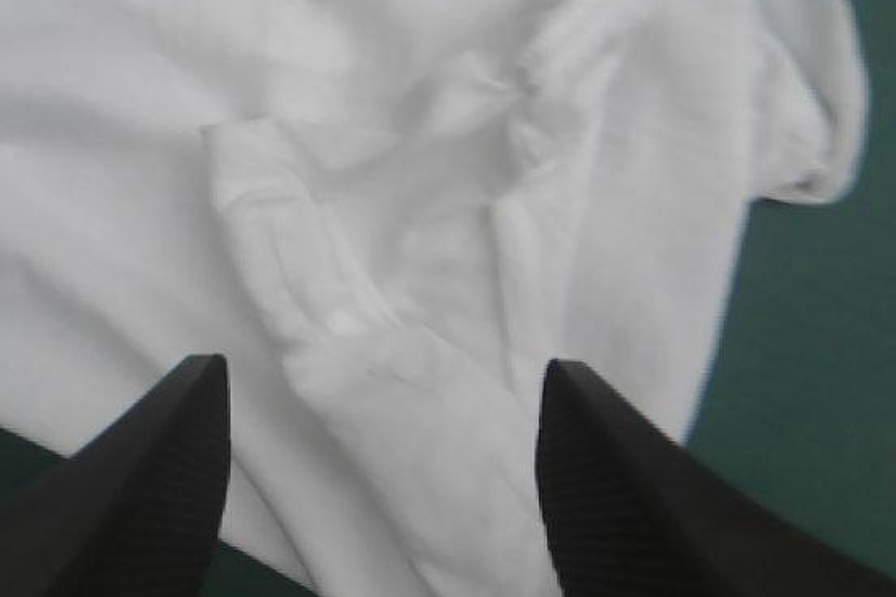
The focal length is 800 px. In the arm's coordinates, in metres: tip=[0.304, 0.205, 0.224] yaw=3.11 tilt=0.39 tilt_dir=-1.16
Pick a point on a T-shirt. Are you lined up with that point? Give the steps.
T-shirt: pixel (343, 145)
Where the gripper would land: (448, 304)
Error right in the image ≈ -0.035 m
Error up in the image ≈ 0.050 m
Image right, in the arm's axes = (cos(yaw), sin(yaw)) = (cos(3.11), sin(3.11)) = (-1.000, 0.032)
Image up, in the arm's axes = (-sin(yaw), cos(yaw)) = (-0.032, -1.000)
Move = error right × image right + error up × image up = -0.035 × (-1.000, 0.032) + 0.050 × (-0.032, -1.000) = (0.033, -0.051) m
New position = tip + move = (0.304, 0.205) + (0.033, -0.051) = (0.337, 0.154) m
Length of the move = √(0.033² + (-0.051)²) = 0.061 m
Lined up (within 0.02 m)? 0.061 ≥ 0.02, so no
